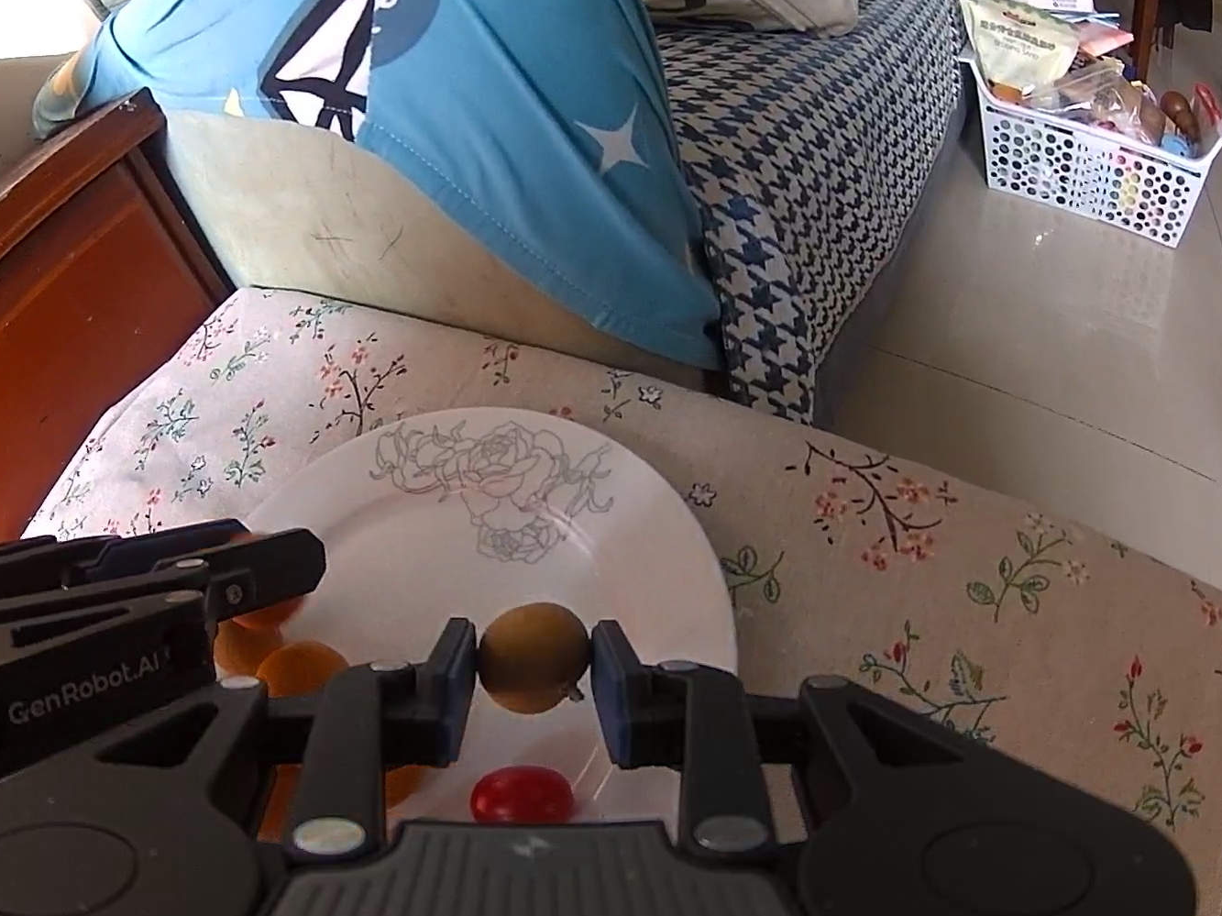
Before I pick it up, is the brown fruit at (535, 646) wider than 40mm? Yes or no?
no

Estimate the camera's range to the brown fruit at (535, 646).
135mm

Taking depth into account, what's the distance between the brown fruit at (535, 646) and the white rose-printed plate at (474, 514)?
110mm

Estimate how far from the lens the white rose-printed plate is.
241mm

